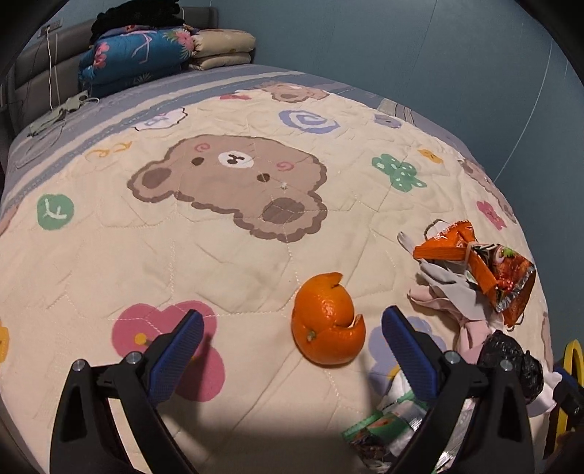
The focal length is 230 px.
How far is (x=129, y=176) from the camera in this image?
20.7cm

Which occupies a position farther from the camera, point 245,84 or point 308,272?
point 245,84

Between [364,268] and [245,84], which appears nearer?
[364,268]

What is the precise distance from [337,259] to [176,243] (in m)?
0.139

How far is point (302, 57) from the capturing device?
1221 millimetres

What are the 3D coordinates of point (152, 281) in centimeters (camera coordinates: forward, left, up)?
(14.4, 10.4, -2.5)

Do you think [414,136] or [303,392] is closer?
[303,392]

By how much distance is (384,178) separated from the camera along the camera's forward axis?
0.290 m

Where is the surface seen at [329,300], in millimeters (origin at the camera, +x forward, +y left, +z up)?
(132, -22, -32)

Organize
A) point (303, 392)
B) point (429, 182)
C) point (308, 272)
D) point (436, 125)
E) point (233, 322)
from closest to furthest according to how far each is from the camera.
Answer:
point (303, 392) < point (233, 322) < point (308, 272) < point (429, 182) < point (436, 125)

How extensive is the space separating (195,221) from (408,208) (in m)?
0.249

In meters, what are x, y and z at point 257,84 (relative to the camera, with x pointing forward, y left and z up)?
(0.745, 0.146, 0.683)

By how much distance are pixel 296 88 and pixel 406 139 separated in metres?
0.339

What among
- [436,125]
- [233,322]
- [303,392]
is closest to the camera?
[303,392]

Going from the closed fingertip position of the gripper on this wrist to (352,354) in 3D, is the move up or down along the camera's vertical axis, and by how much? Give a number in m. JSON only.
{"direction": "down", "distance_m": 0.032}

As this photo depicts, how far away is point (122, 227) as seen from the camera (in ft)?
0.536

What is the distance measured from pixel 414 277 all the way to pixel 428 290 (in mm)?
20

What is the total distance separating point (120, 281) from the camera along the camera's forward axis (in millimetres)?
133

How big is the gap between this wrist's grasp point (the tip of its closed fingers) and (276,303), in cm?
2.9

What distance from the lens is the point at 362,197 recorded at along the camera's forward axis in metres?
0.254

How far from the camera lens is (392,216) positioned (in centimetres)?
24.3

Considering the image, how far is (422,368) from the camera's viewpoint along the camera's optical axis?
66mm

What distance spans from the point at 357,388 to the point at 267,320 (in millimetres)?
78

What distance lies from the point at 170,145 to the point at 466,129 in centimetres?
165.1

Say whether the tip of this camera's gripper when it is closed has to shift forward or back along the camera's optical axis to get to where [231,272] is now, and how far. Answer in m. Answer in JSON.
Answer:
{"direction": "forward", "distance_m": 0.035}

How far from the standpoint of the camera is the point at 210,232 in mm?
184

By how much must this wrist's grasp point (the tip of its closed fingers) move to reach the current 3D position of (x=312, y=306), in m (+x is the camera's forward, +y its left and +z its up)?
(0.001, -0.013, -0.001)
